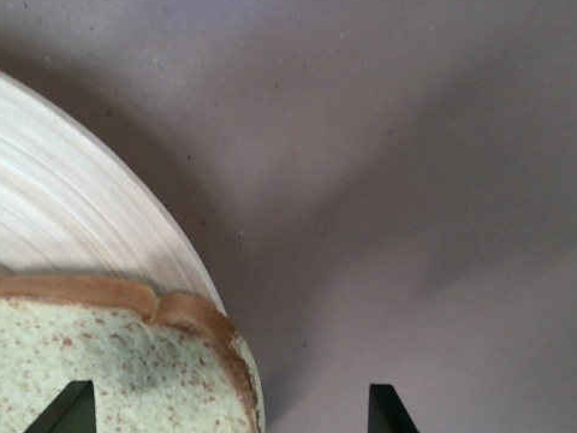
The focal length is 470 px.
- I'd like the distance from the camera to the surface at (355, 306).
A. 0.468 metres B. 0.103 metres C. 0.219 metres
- C
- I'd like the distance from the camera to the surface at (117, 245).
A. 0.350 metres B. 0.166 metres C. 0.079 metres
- B
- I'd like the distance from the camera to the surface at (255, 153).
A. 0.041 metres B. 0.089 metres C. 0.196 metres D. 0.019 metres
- C
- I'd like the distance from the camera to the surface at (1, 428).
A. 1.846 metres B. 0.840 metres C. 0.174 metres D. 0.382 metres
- C
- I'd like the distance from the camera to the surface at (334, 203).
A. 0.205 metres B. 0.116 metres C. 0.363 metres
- A
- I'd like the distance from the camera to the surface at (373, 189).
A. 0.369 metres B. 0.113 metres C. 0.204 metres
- C
